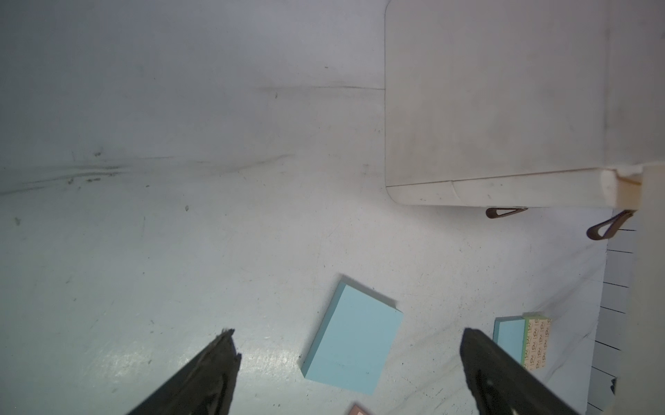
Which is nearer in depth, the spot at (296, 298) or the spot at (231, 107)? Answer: The spot at (231, 107)
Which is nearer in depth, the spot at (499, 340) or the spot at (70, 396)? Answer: The spot at (70, 396)
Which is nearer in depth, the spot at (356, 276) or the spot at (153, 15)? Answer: The spot at (153, 15)
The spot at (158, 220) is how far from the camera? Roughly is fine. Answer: 147 millimeters
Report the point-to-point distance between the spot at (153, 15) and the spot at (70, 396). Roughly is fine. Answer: 213 millimeters
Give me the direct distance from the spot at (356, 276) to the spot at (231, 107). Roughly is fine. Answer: 168 millimeters
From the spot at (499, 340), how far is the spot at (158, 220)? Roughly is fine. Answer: 435 millimeters
